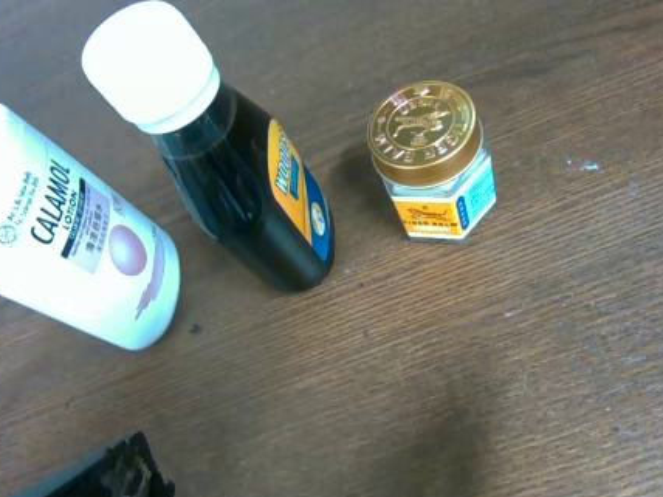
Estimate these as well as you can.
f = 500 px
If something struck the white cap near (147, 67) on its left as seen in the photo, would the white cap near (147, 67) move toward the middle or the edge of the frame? The middle
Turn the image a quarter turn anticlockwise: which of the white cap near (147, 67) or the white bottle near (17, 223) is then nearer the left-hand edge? The white cap
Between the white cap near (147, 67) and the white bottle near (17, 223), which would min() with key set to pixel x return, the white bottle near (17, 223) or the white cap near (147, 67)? The white bottle
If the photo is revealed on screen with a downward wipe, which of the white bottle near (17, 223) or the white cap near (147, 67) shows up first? The white cap
